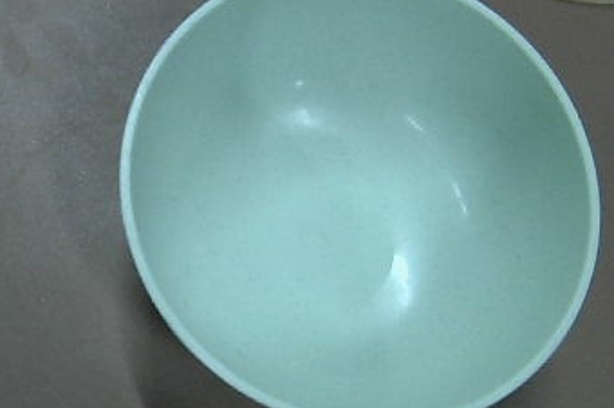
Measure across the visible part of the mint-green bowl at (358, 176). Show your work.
Real size ≈ 13.4 cm
Edges: (121, 197), (596, 197)
Size in pixels = 596 - 121 = 475 px
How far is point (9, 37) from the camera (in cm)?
28.7
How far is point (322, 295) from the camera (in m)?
0.277
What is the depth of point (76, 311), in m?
0.271
